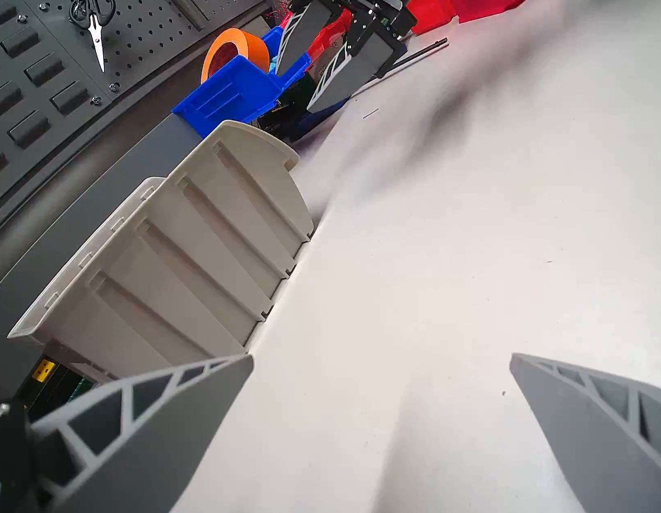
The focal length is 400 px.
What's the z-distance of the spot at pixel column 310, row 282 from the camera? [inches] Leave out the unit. 13
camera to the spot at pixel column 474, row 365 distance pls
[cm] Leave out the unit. 17
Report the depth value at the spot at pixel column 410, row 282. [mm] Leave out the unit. 239
